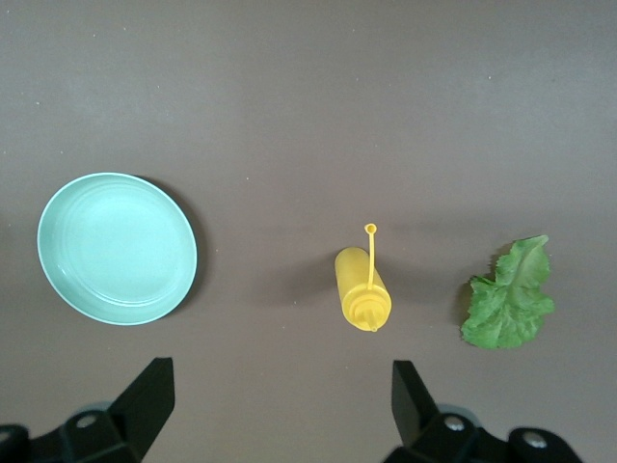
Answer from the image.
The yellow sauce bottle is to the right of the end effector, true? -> Yes.
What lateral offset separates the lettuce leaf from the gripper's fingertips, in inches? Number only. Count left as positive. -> -11.0
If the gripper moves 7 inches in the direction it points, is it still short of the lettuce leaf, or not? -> Yes.
